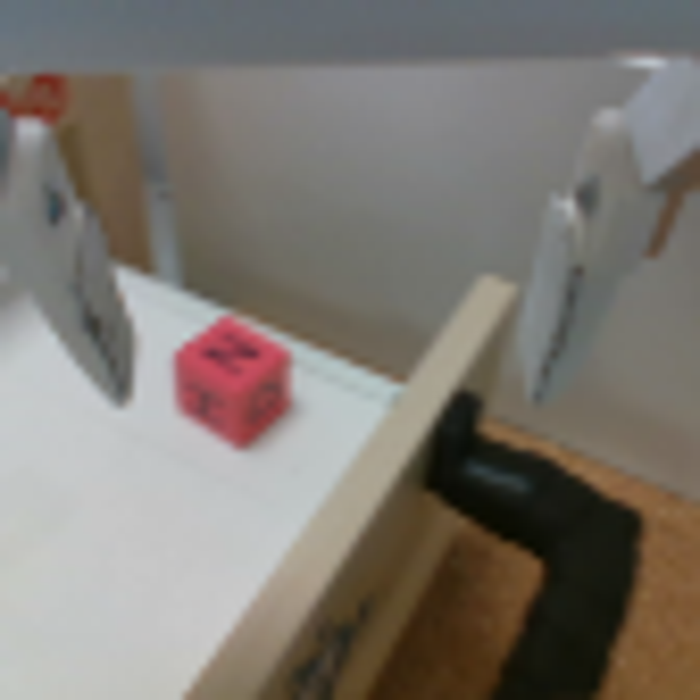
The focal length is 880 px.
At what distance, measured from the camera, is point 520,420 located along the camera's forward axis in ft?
1.787

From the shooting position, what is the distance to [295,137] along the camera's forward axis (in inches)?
19.50

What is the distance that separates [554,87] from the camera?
1.360 feet

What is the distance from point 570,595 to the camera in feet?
0.936

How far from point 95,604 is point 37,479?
6.4cm

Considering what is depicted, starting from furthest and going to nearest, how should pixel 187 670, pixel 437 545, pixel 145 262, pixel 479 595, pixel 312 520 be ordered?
pixel 145 262 > pixel 479 595 > pixel 437 545 > pixel 187 670 > pixel 312 520

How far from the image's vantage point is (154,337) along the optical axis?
415mm

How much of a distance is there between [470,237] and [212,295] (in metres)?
0.199

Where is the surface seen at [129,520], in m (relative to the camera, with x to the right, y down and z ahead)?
(-0.089, 0.066, 0.342)

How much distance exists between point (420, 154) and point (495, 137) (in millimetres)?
44

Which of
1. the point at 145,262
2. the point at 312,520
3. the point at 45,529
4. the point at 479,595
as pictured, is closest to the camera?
the point at 312,520

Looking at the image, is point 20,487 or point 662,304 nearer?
point 20,487

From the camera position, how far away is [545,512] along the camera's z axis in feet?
1.011

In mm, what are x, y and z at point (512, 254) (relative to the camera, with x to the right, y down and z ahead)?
(84, -53, 478)

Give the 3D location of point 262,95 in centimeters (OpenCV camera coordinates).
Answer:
(-5.3, -14.2, 48.9)

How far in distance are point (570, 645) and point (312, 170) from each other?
1.035ft

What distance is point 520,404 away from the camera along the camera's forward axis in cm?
53.5

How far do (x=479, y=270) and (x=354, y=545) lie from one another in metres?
0.254

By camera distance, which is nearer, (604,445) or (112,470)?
(112,470)

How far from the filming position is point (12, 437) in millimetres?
367

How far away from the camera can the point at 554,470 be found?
1.045ft

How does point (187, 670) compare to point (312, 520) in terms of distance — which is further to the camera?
point (187, 670)

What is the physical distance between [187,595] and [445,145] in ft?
0.866
